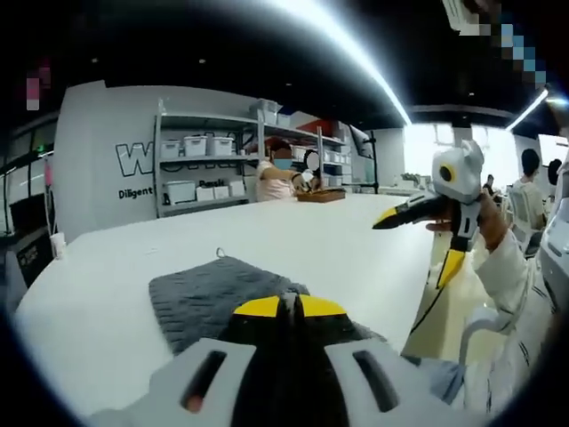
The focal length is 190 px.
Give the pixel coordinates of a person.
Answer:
(280, 170)

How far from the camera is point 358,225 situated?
65.9 centimetres

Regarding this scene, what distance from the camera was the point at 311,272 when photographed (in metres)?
0.341

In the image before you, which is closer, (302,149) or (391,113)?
(302,149)

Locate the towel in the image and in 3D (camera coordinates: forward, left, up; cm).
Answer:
[210,294], at (24.4, 11.6, -12.0)

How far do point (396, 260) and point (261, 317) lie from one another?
1.214ft

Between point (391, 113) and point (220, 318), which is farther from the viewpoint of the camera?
point (391, 113)

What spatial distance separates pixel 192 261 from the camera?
0.390m

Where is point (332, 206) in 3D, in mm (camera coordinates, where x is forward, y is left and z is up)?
(1109, -269, 40)

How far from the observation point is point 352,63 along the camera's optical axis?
229.0 centimetres

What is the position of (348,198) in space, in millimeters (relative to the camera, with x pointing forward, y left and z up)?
(1463, -484, 118)

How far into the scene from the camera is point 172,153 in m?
1.924

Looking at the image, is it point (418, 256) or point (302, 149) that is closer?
point (418, 256)

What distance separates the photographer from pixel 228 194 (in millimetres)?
2709

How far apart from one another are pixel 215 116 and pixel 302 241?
93.33 inches

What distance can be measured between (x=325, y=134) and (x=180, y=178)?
3.925 meters

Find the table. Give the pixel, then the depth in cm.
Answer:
[293,237], 56.5 cm

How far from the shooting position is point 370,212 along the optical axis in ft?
2.922

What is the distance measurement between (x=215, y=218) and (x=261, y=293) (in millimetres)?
728

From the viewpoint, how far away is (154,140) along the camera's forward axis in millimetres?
2039
